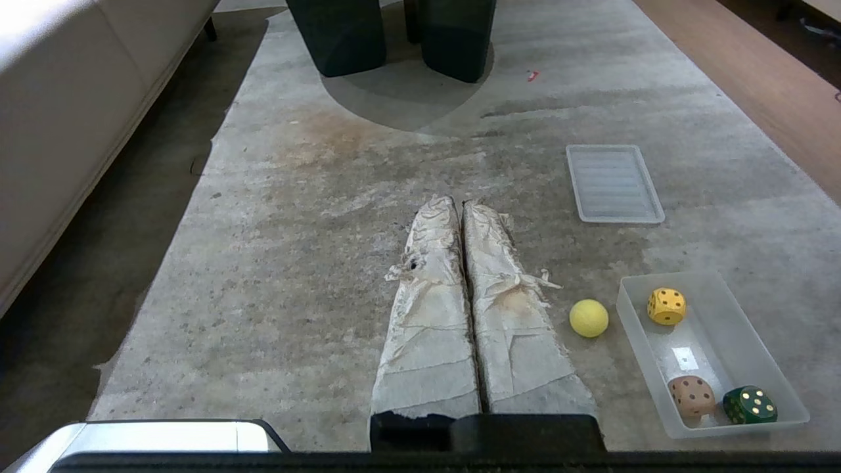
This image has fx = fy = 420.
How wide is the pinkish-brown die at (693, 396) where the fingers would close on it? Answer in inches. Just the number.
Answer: 2.3
